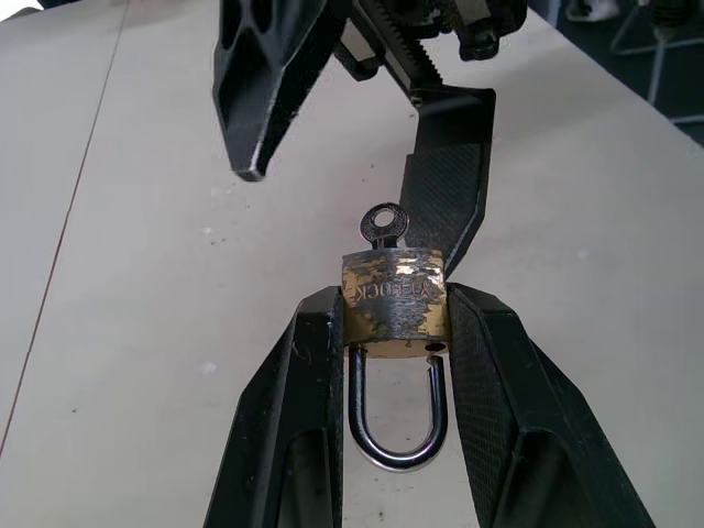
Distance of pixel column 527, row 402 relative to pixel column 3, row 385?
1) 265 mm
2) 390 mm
1

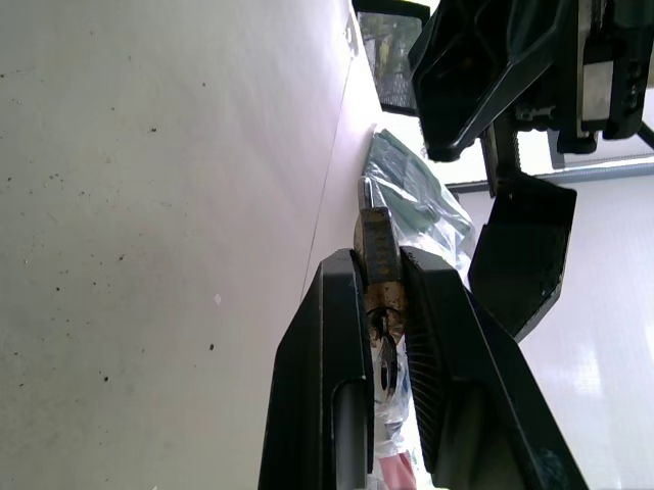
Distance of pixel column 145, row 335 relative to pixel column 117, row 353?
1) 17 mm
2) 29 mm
1

